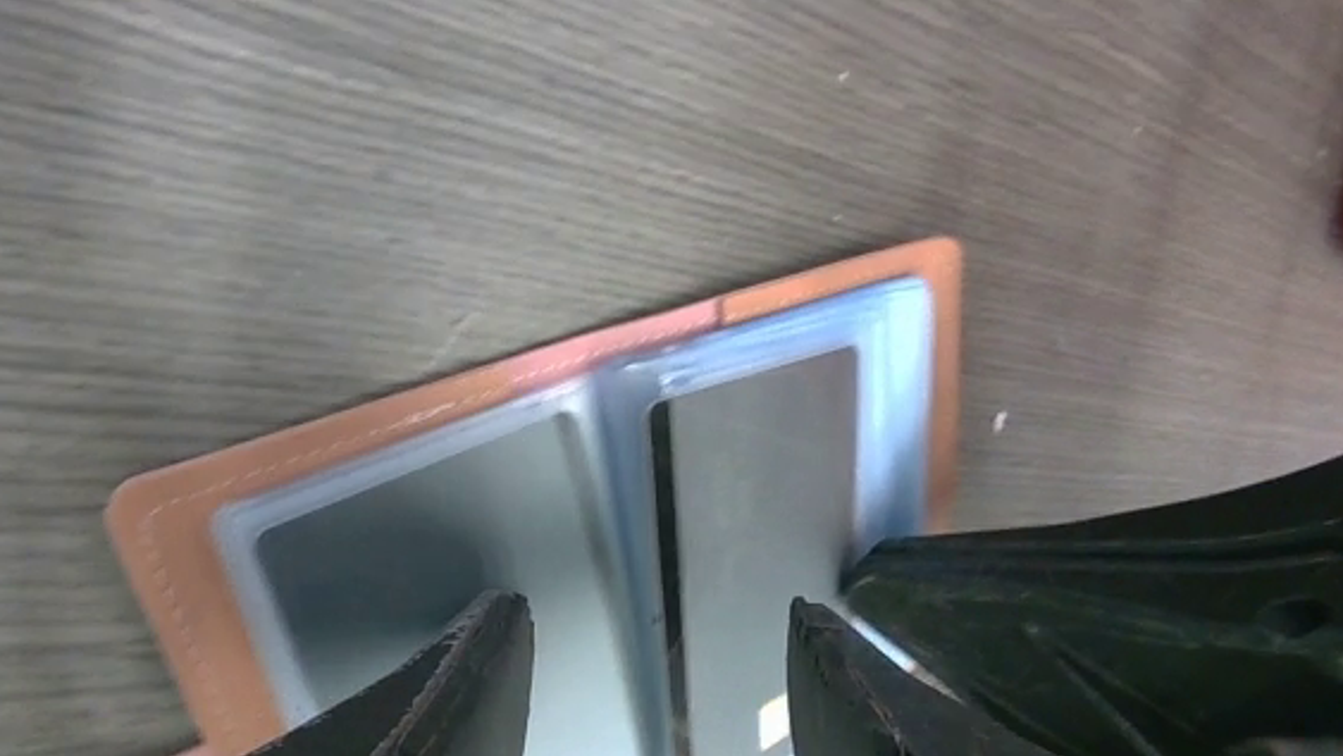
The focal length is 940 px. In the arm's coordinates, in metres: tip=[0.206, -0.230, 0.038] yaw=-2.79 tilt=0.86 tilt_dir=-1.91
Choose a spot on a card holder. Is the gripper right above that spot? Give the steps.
Card holder: pixel (296, 556)
Where the gripper would land: (579, 589)
Error right in the image ≈ -0.048 m
Error up in the image ≈ 0.014 m
Image right, in the arm's axes = (cos(yaw), sin(yaw)) = (cos(-2.79), sin(-2.79)) = (-0.939, -0.344)
Image up, in the arm's axes = (-sin(yaw), cos(yaw)) = (0.344, -0.939)
Move = error right · image right + error up · image up = -0.048 · (-0.939, -0.344) + 0.014 · (0.344, -0.939) = (0.050, 0.003) m
New position = tip + move = (0.206, -0.230) + (0.050, 0.003) = (0.256, -0.227) m
Distance to move = √(0.050² + 0.003²) = 0.050 m
Lined up (within 0.02 m)? 0.050 ≥ 0.02, so no
